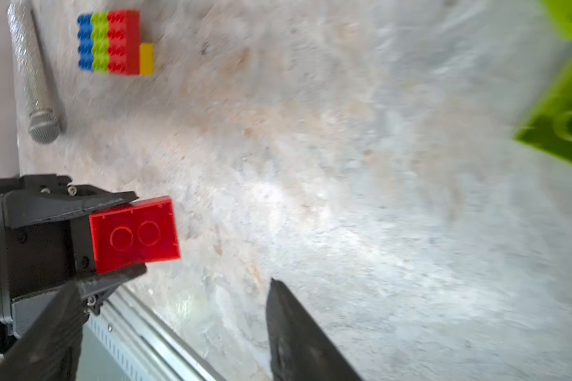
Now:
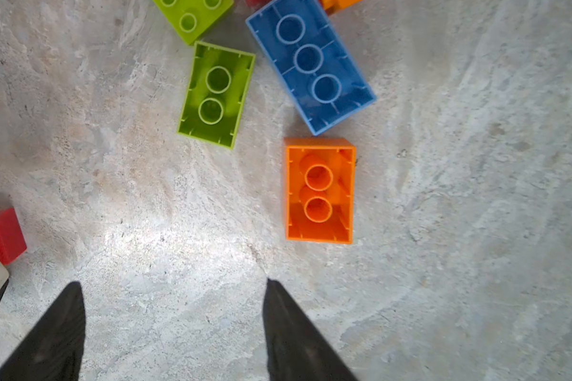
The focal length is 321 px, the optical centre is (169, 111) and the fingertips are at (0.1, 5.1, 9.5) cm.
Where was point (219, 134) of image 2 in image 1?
out of view
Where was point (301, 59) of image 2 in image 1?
out of view
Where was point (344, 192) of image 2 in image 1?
out of view
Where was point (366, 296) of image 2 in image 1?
out of view
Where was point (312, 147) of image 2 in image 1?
out of view
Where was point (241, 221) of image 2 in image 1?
[567, 264]
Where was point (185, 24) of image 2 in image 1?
out of view
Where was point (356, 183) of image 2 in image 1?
out of view
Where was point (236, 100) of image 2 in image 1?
out of view
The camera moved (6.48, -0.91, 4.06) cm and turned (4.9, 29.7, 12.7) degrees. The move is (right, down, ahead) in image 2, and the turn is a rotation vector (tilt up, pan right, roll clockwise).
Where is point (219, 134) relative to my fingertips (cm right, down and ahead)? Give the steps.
Same point in image 1: out of view, so can't triangulate
Depth ≈ 17.5 cm
Right of the camera = (x - centre x) · depth / focal length = (219 - 169) · 17.5 / 321 = 2.7 cm
Down from the camera = (y - centre y) · depth / focal length = (134 - 111) · 17.5 / 321 = 1.3 cm
From the fingertips = (right, down, depth) - fingertips = (2.7, 1.3, 17.5) - (0.1, 5.1, 9.5) = (2.6, -3.8, 8.0) cm
Between the fingers? no
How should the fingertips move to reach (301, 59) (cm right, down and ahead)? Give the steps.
Same point in image 1: out of view, so can't triangulate
Depth ≈ 16.1 cm
Right of the camera ≈ 6.6 cm
Down from the camera ≈ -2.4 cm
From the fingertips = (right, down, depth) - fingertips = (6.6, -2.4, 16.1) - (0.1, 5.1, 9.5) = (6.5, -7.5, 6.6) cm
Between the fingers? no
